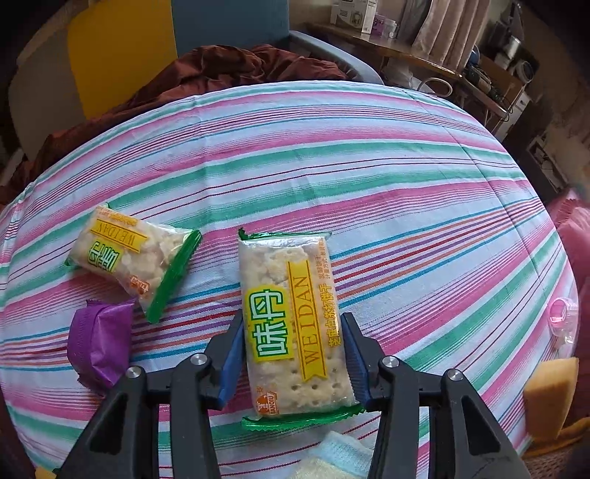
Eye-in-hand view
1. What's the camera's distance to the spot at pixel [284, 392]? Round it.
4in
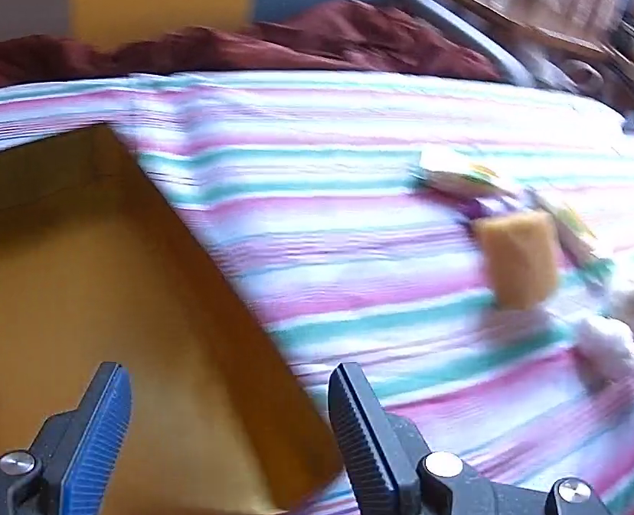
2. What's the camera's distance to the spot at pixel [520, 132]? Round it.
22in
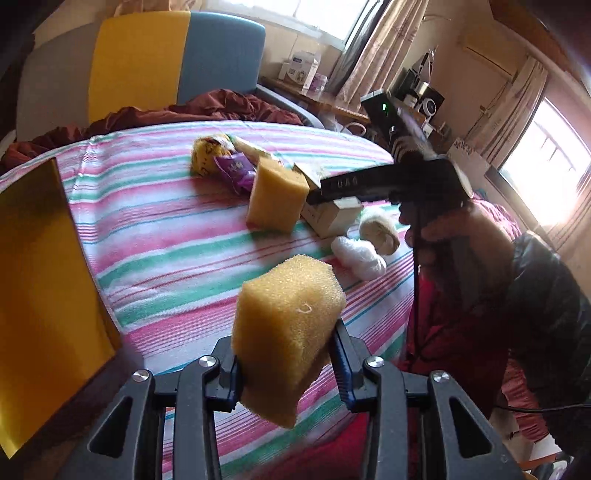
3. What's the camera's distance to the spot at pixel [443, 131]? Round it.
77in
